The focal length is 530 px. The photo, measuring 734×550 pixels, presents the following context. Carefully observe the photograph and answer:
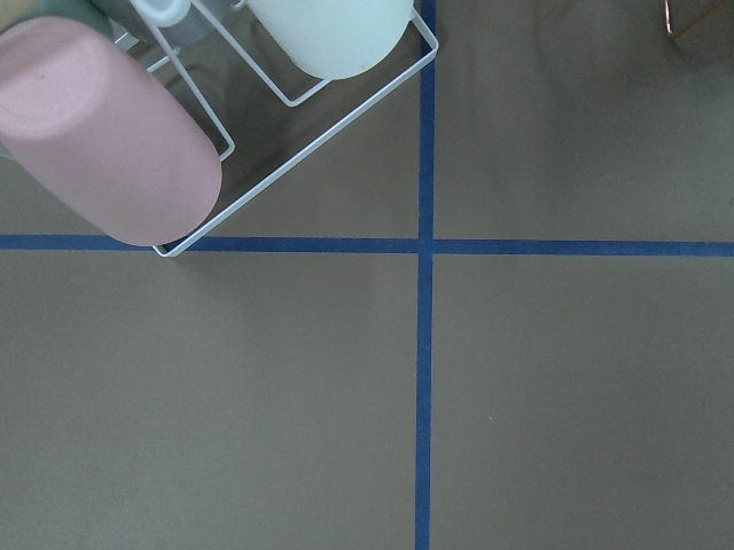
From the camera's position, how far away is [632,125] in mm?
355

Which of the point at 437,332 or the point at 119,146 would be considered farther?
the point at 437,332

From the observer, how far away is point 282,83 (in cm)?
35.4

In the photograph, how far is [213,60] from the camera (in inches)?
13.97

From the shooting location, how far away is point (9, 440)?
14.16 inches

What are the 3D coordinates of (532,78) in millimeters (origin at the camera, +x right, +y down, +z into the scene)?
(110, -133, 355)

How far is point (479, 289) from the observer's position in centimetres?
35.7

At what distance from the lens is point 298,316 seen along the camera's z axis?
35.8 centimetres

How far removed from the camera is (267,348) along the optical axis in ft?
1.175

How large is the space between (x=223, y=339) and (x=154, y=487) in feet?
0.363

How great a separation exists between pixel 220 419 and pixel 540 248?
0.799 ft

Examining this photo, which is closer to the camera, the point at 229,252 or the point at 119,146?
the point at 119,146

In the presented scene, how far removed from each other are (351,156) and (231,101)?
0.088 metres

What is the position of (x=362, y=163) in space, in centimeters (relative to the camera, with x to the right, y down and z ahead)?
(-0.3, -7.7, 35.6)

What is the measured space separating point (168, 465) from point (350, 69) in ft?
0.916

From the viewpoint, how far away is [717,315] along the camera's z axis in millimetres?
356

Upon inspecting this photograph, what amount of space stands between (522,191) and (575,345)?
109 millimetres

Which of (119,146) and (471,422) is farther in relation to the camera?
(471,422)

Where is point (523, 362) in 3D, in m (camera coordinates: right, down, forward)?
(0.104, 0.057, 0.357)

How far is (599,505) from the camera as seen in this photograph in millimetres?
359

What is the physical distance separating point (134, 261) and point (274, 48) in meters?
0.170
